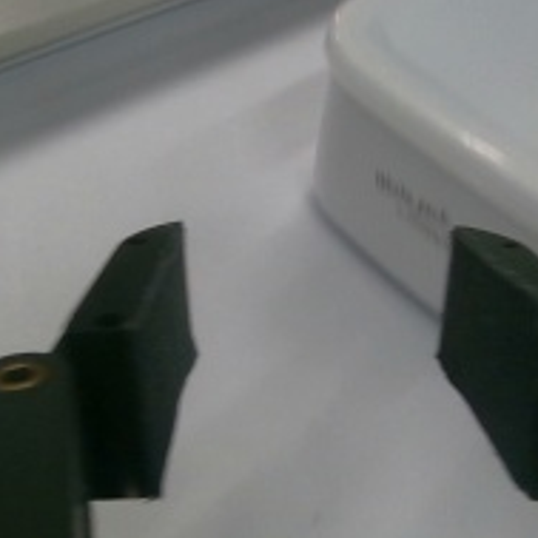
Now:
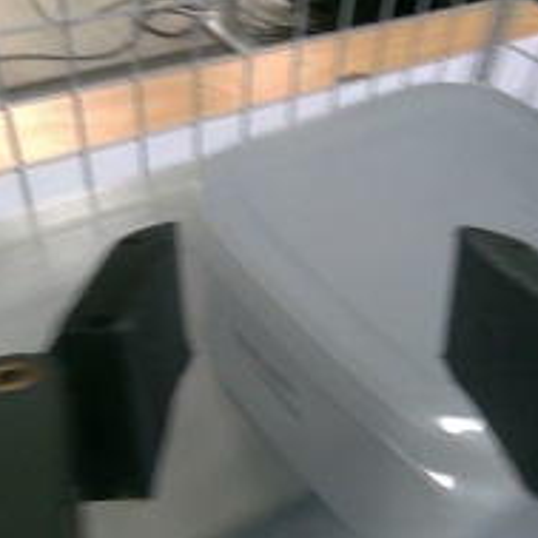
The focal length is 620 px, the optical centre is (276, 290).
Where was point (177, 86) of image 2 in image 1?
out of view
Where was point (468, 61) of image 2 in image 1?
out of view
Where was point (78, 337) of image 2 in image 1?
on the gripper
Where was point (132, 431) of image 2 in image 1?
on the gripper
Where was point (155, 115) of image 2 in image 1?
out of view
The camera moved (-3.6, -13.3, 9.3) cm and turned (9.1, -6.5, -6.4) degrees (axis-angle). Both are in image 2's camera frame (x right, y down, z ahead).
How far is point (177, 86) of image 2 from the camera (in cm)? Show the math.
Same point in image 1: out of view, so can't triangulate
Depth by eye ≈ 36.9 cm
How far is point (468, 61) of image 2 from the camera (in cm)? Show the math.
Same point in image 1: out of view, so can't triangulate
Depth by eye ≈ 41.2 cm
